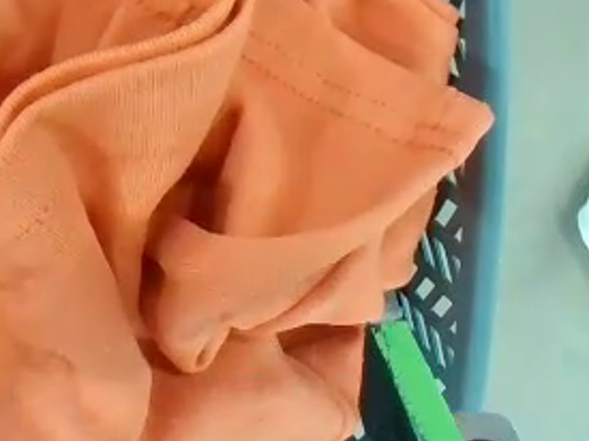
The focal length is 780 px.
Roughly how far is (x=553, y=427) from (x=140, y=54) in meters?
0.434

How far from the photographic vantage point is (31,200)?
0.134m

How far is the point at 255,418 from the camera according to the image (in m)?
0.210

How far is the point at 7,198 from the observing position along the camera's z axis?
0.131 m

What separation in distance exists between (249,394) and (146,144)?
0.090 metres

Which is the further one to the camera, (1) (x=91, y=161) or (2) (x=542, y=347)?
(2) (x=542, y=347)

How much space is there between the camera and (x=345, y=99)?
16.9 cm

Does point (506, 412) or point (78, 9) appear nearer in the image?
point (78, 9)

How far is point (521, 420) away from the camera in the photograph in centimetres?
46.5

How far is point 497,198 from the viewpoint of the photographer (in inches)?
8.62

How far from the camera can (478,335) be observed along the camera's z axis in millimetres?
240

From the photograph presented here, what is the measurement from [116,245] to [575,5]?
0.281 m

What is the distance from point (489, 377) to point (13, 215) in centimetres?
35.8

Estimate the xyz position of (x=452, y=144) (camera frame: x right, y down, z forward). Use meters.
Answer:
(0.038, -0.017, 0.181)

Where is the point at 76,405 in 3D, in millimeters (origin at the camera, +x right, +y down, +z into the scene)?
(-47, 42, 166)

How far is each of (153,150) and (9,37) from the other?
34 millimetres

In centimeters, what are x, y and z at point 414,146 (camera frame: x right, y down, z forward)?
(2.8, -1.6, 17.7)

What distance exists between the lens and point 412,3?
0.639 feet

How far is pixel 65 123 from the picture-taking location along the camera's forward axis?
0.131 m

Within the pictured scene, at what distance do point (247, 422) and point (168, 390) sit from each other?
0.030 metres
